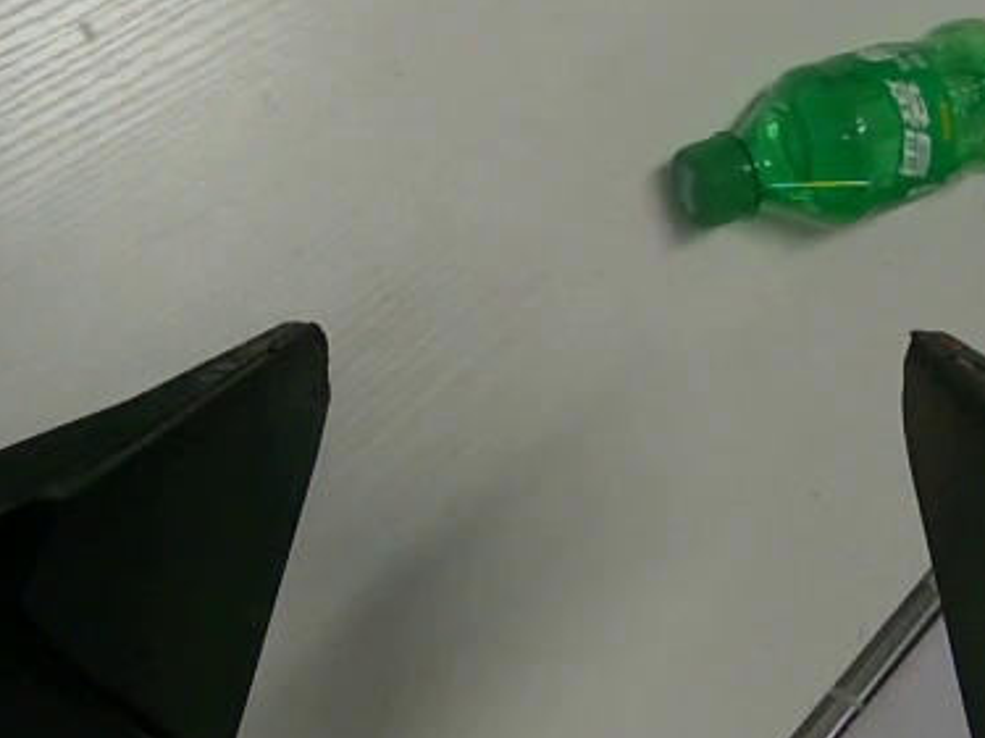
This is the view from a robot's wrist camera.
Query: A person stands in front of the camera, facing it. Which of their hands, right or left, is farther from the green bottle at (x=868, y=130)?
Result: right
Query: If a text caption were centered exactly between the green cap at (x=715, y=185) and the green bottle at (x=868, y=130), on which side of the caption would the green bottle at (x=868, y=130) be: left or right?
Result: right
